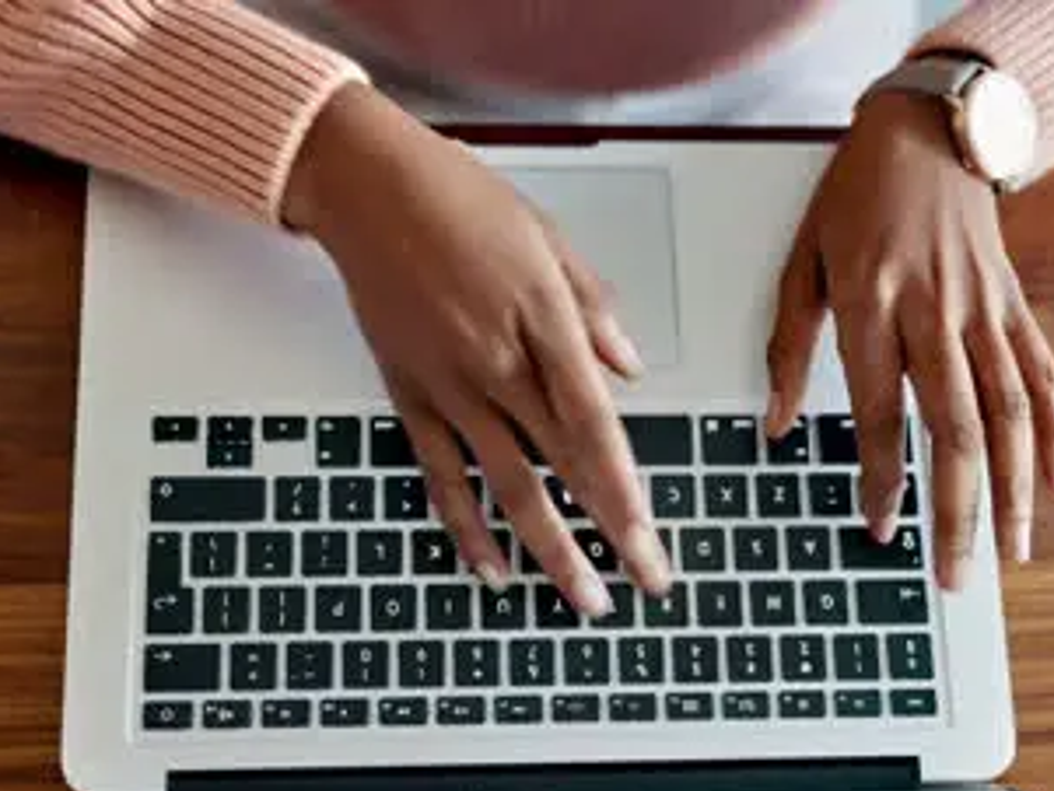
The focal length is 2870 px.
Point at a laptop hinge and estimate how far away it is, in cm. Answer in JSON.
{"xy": [541, 785], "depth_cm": 97.1}
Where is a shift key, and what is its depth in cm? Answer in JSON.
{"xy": [208, 498], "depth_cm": 98.5}
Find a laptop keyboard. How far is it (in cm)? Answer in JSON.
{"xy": [523, 652], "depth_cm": 97.5}
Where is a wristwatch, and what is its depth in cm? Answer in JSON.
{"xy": [975, 113], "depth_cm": 102.4}
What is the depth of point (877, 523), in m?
0.995
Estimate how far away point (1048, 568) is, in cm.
102.9
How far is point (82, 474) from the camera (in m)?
0.988
